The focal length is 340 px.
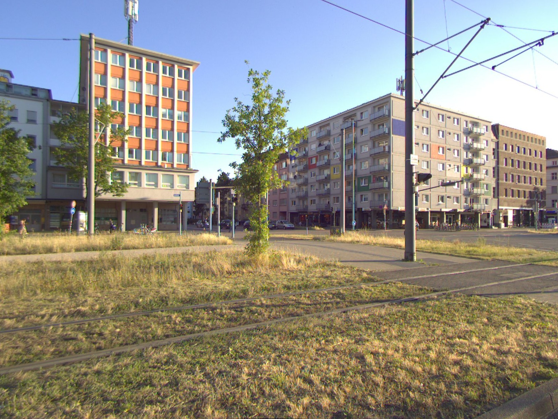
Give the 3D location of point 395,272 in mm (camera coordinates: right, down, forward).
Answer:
(3163, 1630, 9370)

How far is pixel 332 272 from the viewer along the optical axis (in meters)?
8.91

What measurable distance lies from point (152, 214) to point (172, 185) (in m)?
4.90

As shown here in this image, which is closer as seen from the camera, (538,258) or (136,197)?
(538,258)

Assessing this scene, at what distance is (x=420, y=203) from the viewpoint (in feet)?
194

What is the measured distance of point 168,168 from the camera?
45.8 m

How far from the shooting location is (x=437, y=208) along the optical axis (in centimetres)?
6536

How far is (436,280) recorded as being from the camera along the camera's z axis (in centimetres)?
816

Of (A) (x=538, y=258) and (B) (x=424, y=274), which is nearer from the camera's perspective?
(B) (x=424, y=274)

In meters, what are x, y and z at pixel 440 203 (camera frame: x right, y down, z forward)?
(28.80, -1.01, 61.97)

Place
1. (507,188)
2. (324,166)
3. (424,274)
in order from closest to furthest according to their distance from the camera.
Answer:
(424,274) → (324,166) → (507,188)

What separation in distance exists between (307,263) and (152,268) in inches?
177

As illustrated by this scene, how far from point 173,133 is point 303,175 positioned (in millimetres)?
36045

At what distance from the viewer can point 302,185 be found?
76771 millimetres

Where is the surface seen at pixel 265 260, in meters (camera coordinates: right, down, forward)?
(-0.39, 1.41, 9.89)

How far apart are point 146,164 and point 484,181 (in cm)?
6366

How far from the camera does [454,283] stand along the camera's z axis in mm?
7877

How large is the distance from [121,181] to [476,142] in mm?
62999

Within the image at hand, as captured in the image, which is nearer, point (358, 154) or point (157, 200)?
point (157, 200)

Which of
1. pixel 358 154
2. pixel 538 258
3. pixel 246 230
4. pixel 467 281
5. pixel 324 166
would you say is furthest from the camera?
pixel 324 166

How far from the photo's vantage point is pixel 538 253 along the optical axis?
1388cm

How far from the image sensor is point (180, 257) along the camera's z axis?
11.6 meters

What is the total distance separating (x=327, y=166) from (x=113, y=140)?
133 feet
